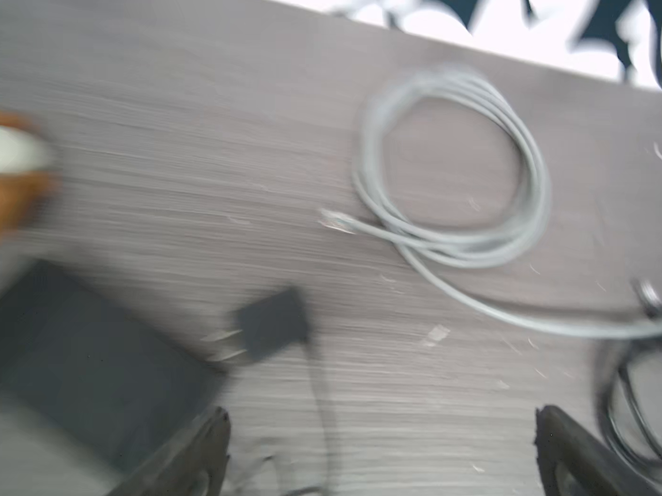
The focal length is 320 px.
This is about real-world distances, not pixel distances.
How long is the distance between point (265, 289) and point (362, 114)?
0.613ft

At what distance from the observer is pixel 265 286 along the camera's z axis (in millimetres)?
252

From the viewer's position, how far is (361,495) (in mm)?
204

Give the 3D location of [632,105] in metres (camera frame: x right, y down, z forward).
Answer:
(0.389, -0.172, 0.355)

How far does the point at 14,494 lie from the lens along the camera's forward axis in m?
0.205

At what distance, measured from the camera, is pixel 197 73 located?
12.86 inches

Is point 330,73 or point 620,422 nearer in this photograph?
point 620,422

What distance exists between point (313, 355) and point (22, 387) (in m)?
0.157

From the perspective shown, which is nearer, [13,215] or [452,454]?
[452,454]

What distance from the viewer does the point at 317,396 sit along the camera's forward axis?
8.85 inches

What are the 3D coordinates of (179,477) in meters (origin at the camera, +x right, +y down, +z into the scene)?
(-0.034, 0.050, 0.081)

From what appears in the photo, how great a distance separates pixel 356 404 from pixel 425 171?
0.656ft

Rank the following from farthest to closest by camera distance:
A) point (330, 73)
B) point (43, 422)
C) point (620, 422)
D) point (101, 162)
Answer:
point (330, 73) > point (101, 162) > point (620, 422) > point (43, 422)

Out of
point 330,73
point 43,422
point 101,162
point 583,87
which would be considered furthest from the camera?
point 583,87

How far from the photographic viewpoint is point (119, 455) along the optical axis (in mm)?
188

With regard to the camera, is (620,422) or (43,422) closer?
(43,422)

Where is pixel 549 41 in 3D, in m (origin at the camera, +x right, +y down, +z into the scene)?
(0.288, -0.256, 0.379)

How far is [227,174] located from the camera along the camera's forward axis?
28.6 cm

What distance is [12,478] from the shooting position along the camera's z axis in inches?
8.19

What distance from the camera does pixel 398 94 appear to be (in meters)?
0.332

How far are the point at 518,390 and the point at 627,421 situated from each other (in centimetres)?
9.3

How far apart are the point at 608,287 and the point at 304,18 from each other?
41.1 centimetres
